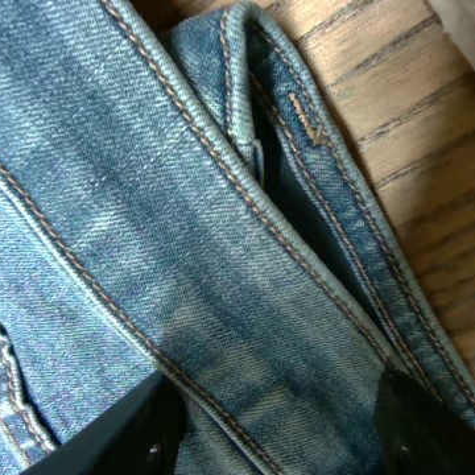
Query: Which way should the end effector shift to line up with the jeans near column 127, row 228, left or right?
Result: left
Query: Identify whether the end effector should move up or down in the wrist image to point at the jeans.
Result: up
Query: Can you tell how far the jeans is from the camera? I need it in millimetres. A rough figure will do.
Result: about 87 mm
